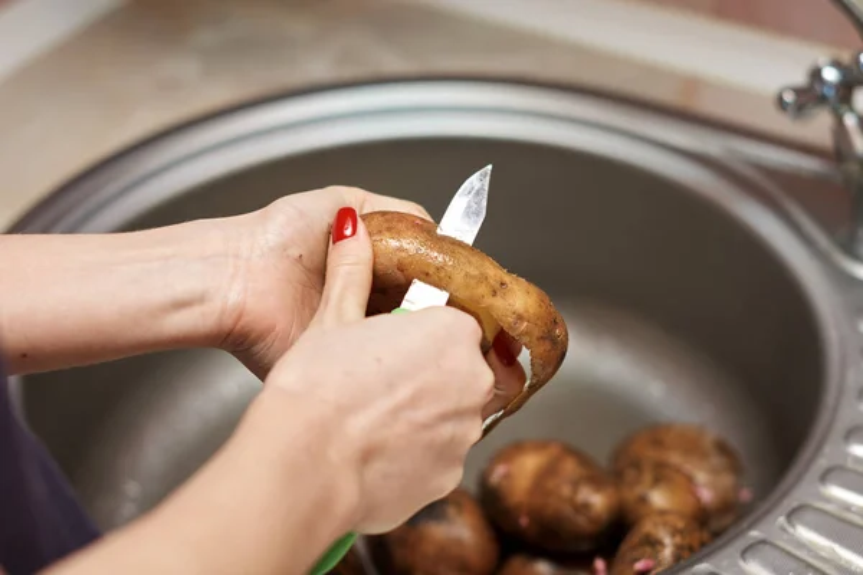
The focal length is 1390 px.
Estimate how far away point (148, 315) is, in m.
0.577
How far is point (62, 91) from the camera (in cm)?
92.4
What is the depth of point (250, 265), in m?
0.598
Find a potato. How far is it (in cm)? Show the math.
Position in the image: (466, 292)
Opposite edges: (363, 217), (561, 358)
Size in pixels = √((561 - 363)² + (358 - 217)²) = 243 px
True size ≈ 9.9 cm
Depth = focal length × true size / size in pixels = 1390 × 9.9 / 243 = 56.6 cm
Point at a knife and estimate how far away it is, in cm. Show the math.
Position in the image: (458, 229)
Opposite edges: (413, 311), (489, 166)
Size in pixels = √((489 - 413)² + (311 - 166)²) = 164 px
True size ≈ 6.9 cm
Depth = focal length × true size / size in pixels = 1390 × 6.9 / 164 = 58.5 cm
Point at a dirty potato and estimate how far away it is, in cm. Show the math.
Position in the image: (550, 496)
Opposite edges: (482, 475), (616, 518)
Size in pixels = √((616 - 482)² + (518 - 475)²) = 141 px
True size ≈ 7.1 cm
Depth = focal length × true size / size in pixels = 1390 × 7.1 / 141 = 70.0 cm
